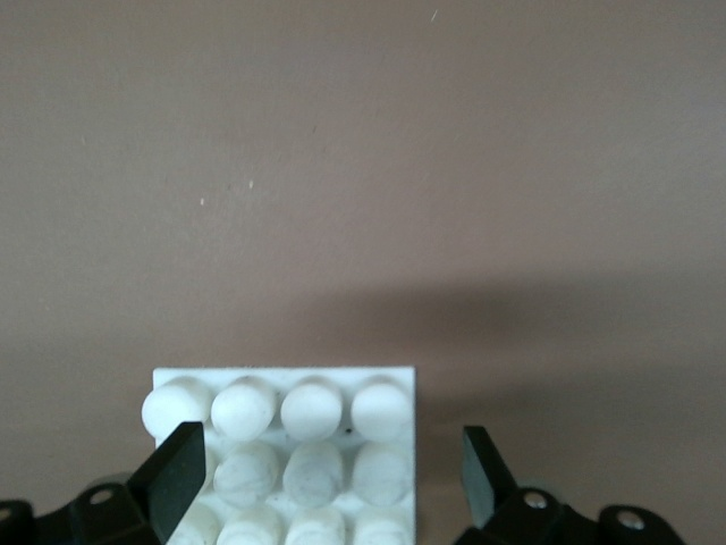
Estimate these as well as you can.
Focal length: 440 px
**How far apart, point to point, are the point at 545,501 and the point at 699,315? Measure in cm. Just the number.**
16.6

**What's the z-distance of the point at 185,149 from the camera? Measure in cm. Just the number.**
21.3

**Tell me if the point at 525,474 is nearer to the camera than 40 centimetres.**
yes

**Compared with the point at 545,501, is the point at 387,55 closer to the camera?**
no

**Let me check the distance from the point at 525,474 to the point at 457,449. Measure in cm. Just the number.**
3.6

**Let me check the distance from the point at 461,244 to the point at 387,55. Measure in cm. Just the number.**
9.7

